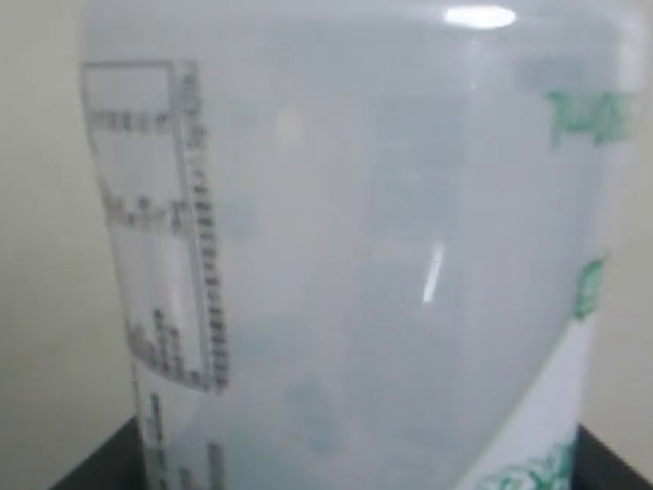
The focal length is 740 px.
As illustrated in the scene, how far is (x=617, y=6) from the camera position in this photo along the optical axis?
0.20 meters

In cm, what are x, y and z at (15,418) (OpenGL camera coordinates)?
(-10.8, -6.1, -26.5)

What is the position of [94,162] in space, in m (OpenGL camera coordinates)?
(-0.077, 0.027, -0.250)

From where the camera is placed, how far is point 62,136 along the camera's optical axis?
0.833ft

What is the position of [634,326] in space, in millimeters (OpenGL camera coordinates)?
(86, -23, -207)

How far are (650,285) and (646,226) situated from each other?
0.02m

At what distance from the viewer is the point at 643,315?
0.677 feet

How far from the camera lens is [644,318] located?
0.21 meters

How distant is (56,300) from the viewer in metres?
0.26

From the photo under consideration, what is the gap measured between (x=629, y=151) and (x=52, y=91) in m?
0.18

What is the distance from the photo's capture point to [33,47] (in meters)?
0.26

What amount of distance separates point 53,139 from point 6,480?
121mm

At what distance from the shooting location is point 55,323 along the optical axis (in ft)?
0.85

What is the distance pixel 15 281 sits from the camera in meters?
0.26

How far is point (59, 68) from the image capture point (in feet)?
0.83

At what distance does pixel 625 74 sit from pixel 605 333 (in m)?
0.07
